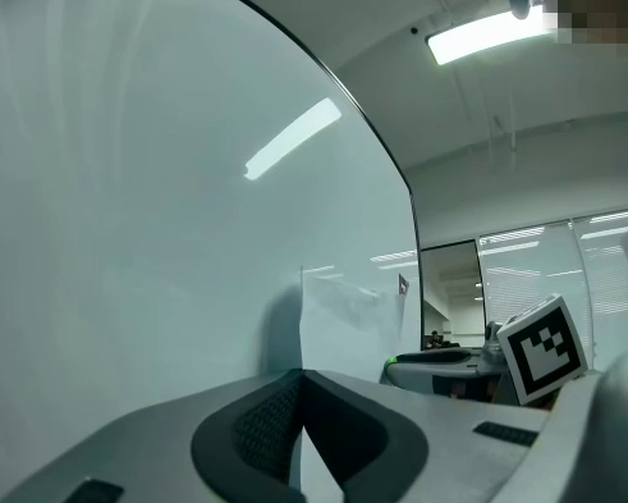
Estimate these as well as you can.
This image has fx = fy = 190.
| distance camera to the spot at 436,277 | 230.4 cm |
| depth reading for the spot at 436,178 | 235.3 cm |
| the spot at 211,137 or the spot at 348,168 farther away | The spot at 348,168 |
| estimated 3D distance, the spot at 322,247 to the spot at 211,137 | 10.6 cm |
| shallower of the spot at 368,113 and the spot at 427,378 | The spot at 427,378 |
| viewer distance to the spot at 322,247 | 15.2 cm |
